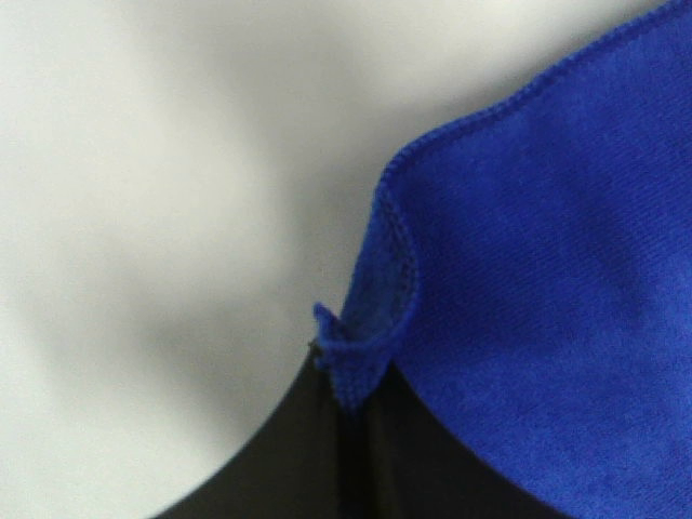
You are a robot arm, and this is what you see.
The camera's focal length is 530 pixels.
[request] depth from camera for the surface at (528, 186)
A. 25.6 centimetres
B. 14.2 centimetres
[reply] B. 14.2 centimetres
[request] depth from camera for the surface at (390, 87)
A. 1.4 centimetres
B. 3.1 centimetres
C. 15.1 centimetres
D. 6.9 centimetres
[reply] C. 15.1 centimetres
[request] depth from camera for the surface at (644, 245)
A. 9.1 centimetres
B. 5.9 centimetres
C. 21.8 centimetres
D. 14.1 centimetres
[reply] D. 14.1 centimetres
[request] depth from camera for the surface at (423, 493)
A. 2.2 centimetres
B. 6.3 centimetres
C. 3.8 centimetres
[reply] B. 6.3 centimetres
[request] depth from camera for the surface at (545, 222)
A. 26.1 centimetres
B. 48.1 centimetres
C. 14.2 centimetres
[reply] C. 14.2 centimetres
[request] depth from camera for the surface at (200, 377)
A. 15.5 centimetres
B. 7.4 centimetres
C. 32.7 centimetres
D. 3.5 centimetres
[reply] A. 15.5 centimetres
